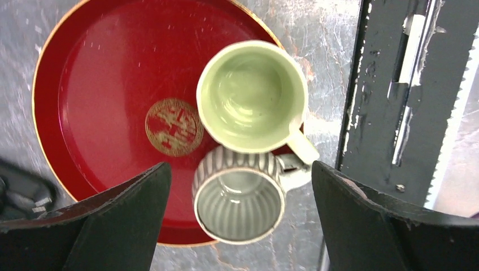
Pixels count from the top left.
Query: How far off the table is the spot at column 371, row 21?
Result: It's 0.0 centimetres up.
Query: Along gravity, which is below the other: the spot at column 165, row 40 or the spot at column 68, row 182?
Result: It's the spot at column 165, row 40.
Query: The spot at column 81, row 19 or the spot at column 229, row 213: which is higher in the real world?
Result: It's the spot at column 229, row 213.
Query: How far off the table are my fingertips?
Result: The drop is 14.5 centimetres.
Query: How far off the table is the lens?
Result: The camera is at 28.3 centimetres.
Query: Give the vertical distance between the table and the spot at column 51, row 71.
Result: Its height is 1.7 centimetres.
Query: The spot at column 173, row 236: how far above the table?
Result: Its height is 1.6 centimetres.
